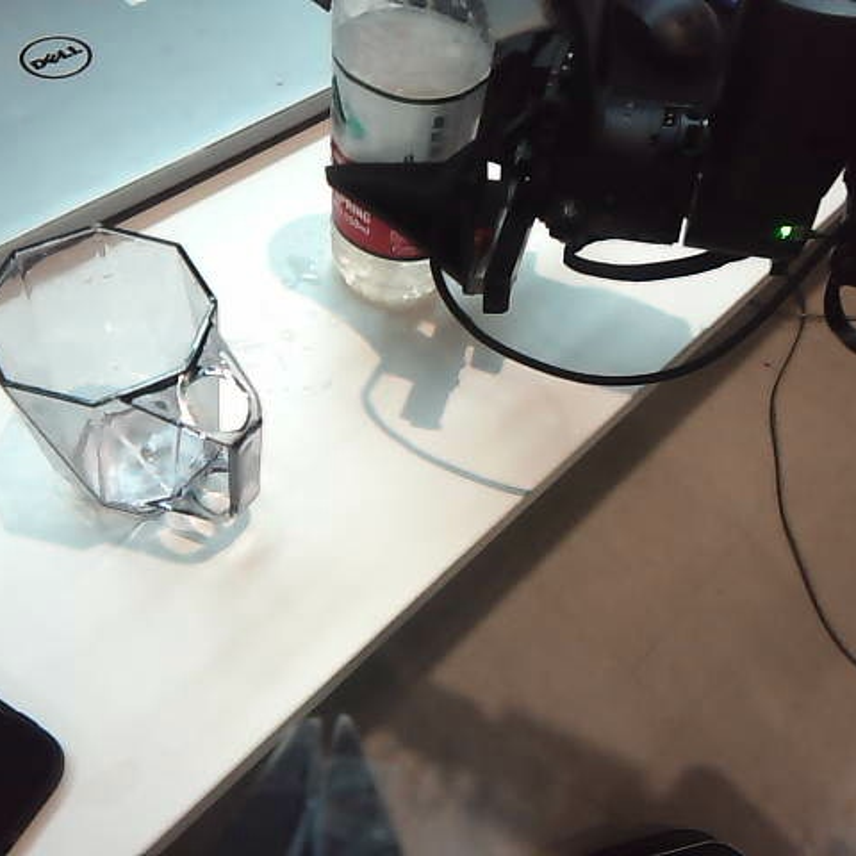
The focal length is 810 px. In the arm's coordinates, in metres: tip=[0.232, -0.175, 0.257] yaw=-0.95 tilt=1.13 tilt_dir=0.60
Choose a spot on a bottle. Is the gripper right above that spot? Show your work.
Bottle: at (398, 107)
Going straight down, the gripper lands: below the picture
Offset right in the picture ≈ 0.007 m
Offset up in the picture ≈ 0.279 m
Picture right, in the arm's axes = (cos(yaw), sin(yaw)) = (cos(-0.95), sin(-0.95)) = (0.582, -0.813)
Picture up, in the arm's axes = (-sin(yaw), cos(yaw)) = (0.813, 0.582)
Move = offset right * picture right + offset up * picture up = 0.007 * (0.582, -0.813) + 0.279 * (0.813, 0.582) = (0.231, 0.157) m
New position = tip + move = (0.232, -0.175) + (0.231, 0.157) = (0.463, -0.018) m
Length of the move = sqrt(0.231^2 + 0.157^2) = 0.279 m
Lined up (within 0.02 m)? 0.279 >= 0.02, so no
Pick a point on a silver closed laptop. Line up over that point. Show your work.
Silver closed laptop: at (34, 125)
Going straight down, the gripper lands: below the picture
Offset right in the picture ≈ -0.190 m
Offset up in the picture ≈ 0.365 m
Picture right, in the arm's axes = (cos(yaw), sin(yaw)) = (cos(-0.95), sin(-0.95)) = (0.582, -0.813)
Picture up, in the arm's axes = (-sin(yaw), cos(yaw)) = (0.813, 0.582)
Move = offset right * picture right + offset up * picture up = -0.190 * (0.582, -0.813) + 0.365 * (0.813, 0.582) = (0.186, 0.367) m
New position = tip + move = (0.232, -0.175) + (0.186, 0.367) = (0.418, 0.192) m
Length of the move = sqrt(0.186^2 + 0.367^2) = 0.411 m
Already lined up (within 0.02 m)? 0.411 >= 0.02, so no
